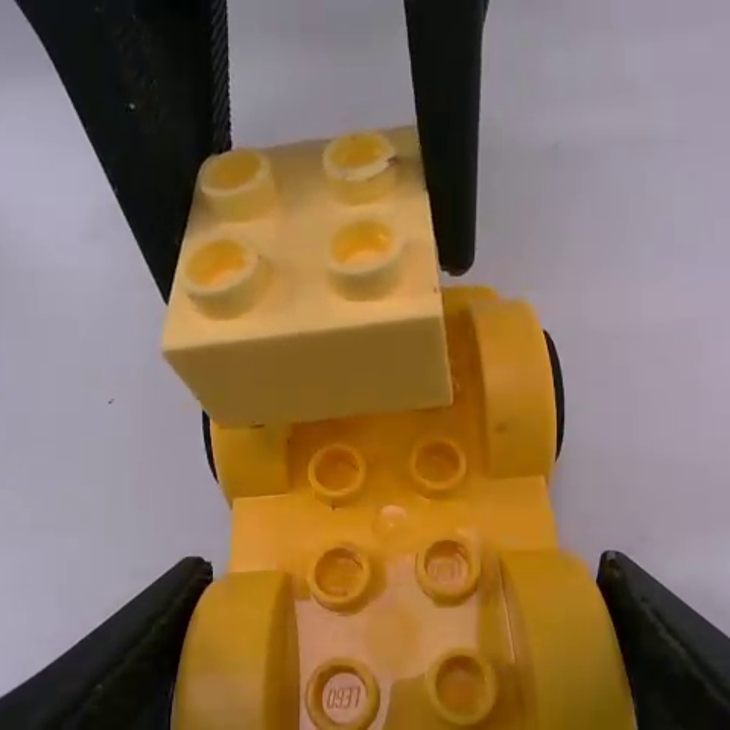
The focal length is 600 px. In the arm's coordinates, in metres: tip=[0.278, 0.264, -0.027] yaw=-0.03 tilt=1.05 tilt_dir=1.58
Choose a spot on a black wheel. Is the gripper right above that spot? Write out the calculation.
Black wheel: pixel (558, 393)
Where the gripper would land: (401, 590)
Gap right in the image ~ 0.028 m
Gap up in the image ~ 0.030 m
Image right, in the arm's axes = (cos(yaw), sin(yaw)) = (cos(-0.03), sin(-0.03)) = (1.000, -0.030)
Image up, in the arm's axes = (-sin(yaw), cos(yaw)) = (0.030, 1.000)
Move = gap right * image right + gap up * image up = 0.028 * (1.000, -0.030) + 0.030 * (0.030, 1.000) = (0.029, 0.029) m
New position = tip + move = (0.278, 0.264) + (0.029, 0.029) = (0.307, 0.293) m
Length of the move = sqrt(0.029**2 + 0.029**2) = 0.041 m
Lined up (within 0.02 m)? 0.041 >= 0.02, so no
